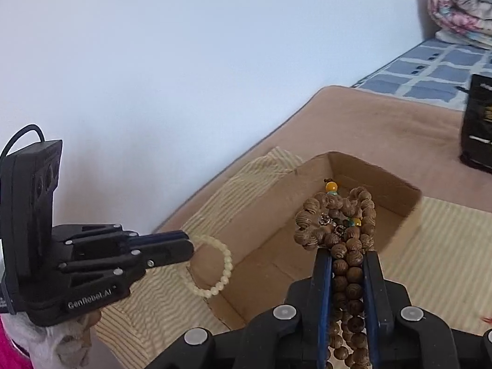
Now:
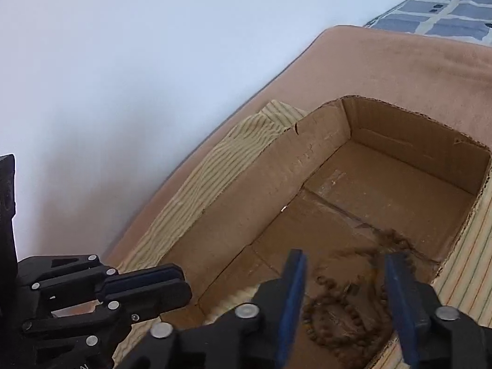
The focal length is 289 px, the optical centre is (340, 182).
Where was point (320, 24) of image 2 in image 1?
[318, 83]
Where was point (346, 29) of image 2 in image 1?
[338, 89]
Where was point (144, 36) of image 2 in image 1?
[182, 85]
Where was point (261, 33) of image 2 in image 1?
[270, 90]
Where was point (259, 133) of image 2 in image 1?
[265, 171]
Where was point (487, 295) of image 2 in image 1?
[414, 287]
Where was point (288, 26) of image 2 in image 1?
[292, 85]
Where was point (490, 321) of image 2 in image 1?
[418, 303]
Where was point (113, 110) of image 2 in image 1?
[154, 140]
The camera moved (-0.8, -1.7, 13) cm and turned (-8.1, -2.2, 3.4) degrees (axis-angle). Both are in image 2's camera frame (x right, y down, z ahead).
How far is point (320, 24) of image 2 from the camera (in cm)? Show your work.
Match in image 1: (318, 83)
Lens distortion: too large to triangulate
Depth ≈ 53.5 cm
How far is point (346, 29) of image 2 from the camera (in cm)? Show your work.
Match in image 1: (338, 89)
Lens distortion: too large to triangulate
Depth ≈ 53.1 cm
